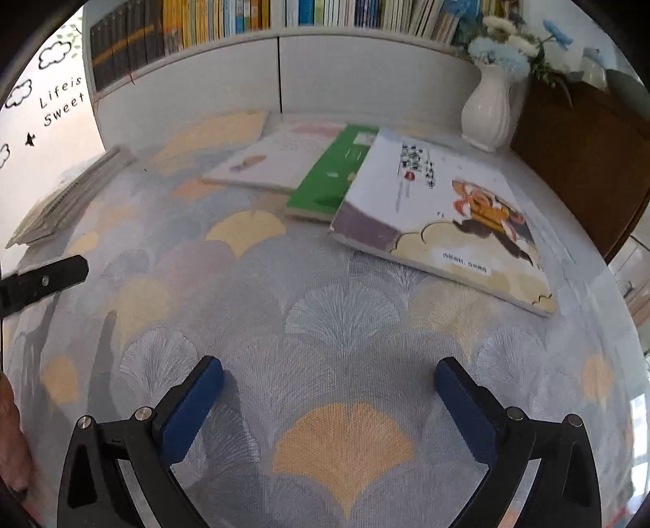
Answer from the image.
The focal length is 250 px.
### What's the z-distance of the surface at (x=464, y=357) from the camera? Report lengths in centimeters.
11

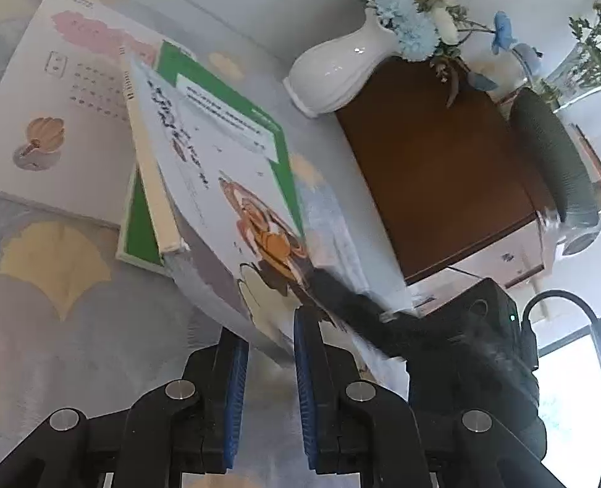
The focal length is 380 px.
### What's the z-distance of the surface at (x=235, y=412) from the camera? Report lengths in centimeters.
8

